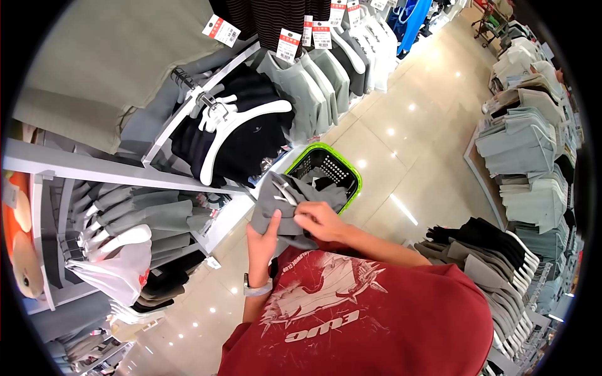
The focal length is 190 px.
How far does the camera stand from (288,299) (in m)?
0.322

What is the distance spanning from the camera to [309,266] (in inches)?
14.42

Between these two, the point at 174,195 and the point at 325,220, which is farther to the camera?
the point at 174,195

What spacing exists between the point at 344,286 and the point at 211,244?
1.374 metres

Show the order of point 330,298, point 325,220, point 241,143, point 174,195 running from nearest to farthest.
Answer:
point 330,298 < point 325,220 < point 174,195 < point 241,143

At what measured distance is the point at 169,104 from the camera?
608mm

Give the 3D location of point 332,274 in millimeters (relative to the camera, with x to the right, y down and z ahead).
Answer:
(61, 148, 319)

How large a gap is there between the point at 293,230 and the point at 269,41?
435 millimetres

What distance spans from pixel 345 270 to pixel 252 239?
0.586ft

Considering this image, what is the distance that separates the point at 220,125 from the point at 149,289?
0.930 metres

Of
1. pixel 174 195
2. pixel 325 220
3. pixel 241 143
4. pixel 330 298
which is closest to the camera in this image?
pixel 330 298

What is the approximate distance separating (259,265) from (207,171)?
432 millimetres

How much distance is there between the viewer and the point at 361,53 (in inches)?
25.35

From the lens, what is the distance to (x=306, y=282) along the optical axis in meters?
0.344

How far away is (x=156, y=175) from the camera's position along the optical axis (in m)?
0.496

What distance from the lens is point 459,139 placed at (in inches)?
58.18

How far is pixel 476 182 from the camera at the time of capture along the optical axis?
4.685 ft

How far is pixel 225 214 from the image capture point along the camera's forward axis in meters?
1.405

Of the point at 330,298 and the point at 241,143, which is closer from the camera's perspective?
the point at 330,298

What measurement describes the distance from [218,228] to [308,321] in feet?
4.322

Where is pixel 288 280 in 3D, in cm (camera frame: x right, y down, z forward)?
(-2.2, 18.9, 38.0)

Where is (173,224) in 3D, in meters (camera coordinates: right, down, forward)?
(-0.452, 0.117, 0.582)
